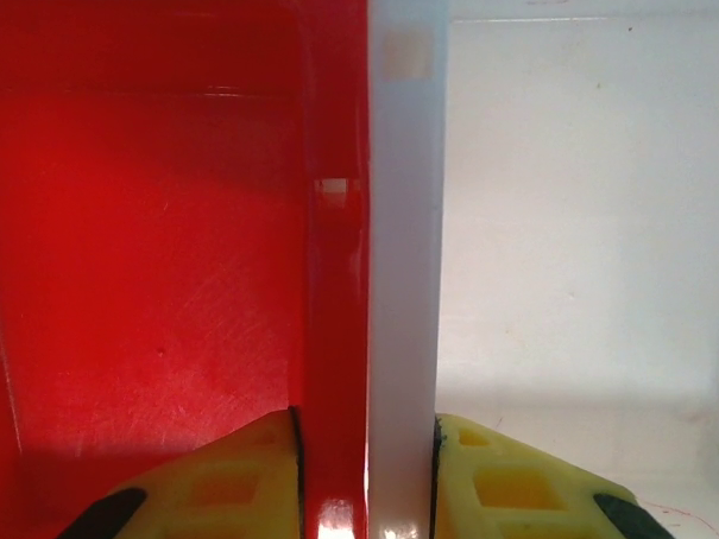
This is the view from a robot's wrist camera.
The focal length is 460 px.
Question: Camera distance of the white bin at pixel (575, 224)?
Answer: The depth is 0.161 m.

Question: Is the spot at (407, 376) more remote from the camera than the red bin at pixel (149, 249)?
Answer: no

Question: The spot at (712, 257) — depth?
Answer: Its depth is about 0.171 m.

